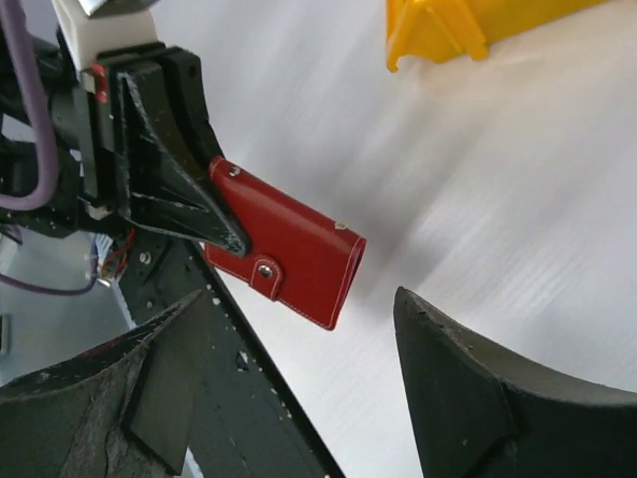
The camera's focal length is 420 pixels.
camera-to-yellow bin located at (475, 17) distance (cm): 24.3
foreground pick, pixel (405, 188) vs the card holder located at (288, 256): card holder located at (288, 256)
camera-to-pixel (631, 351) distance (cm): 21.1
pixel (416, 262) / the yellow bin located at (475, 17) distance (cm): 15.3
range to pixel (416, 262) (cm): 28.7
